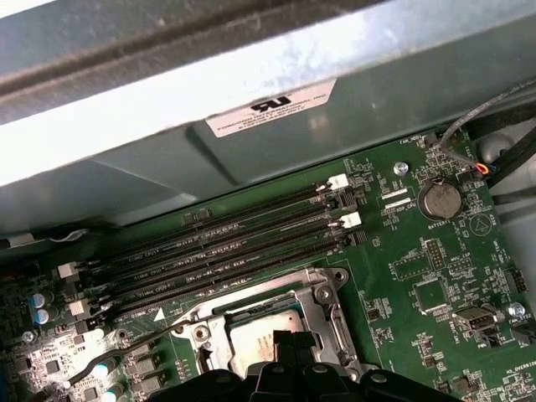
the coin battery depth value - 180 mm.
the coin battery_width - 23 mm.
3D distance between the coin battery @ column 436, row 198 and the white label @ column 270, row 107 - 139 mm.
the triangle-in-circle sign - width - 13 mm.
camera proximity the white label vs the triangle-in-circle sign - The white label.
